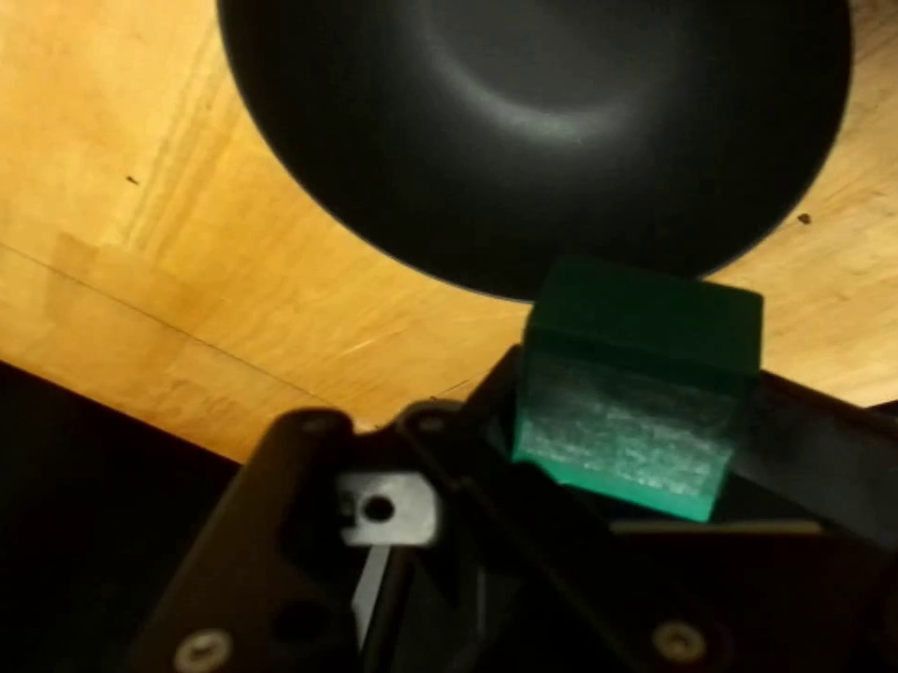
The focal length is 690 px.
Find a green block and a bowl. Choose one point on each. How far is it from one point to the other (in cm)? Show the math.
Green block: at (641, 374), depth ≈ 12.2 cm
Bowl: at (467, 186), depth ≈ 28.4 cm
Offset across the image ≈ 8.1 cm
Depth offset = 28.4 − 12.2 = 16.2 cm
Straight-line distance = √(offset across the image² + depth offset²) = √(8.1² + 16.2²) = 18.1 cm
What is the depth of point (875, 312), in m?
0.359
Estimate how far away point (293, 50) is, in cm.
22.6
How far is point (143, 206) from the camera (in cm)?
40.7
